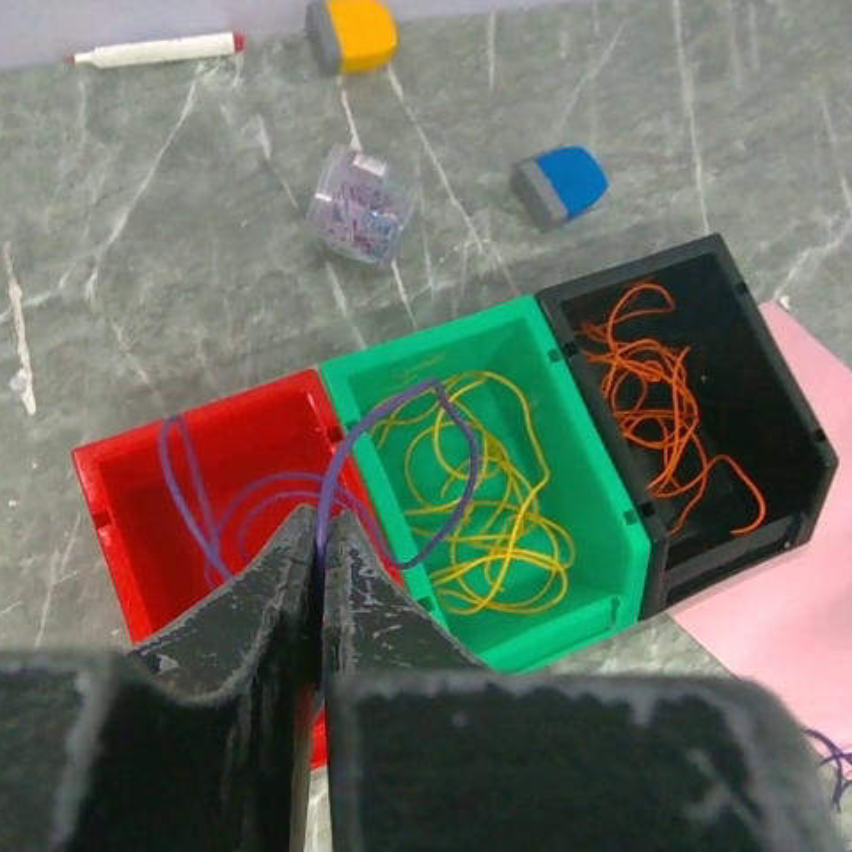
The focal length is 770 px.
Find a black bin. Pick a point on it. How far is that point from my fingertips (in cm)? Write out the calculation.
Where the fingertips would meet: at (326, 521), depth ≈ 14.9 cm
Black bin: at (760, 426), depth ≈ 43.2 cm
Forward = object depth - fingertip depth = 43.2 - 14.9 = 28.3 cm
Right of the fingertips ≈ 23.4 cm
Down from the fingertips ≈ -2.0 cm
Distance = √(forward² + right² + down²) = √(28.3² + 23.4² + (-2.0)²) = 36.8 cm
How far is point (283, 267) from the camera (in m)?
0.466
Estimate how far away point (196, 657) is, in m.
0.077
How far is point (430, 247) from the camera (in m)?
0.485
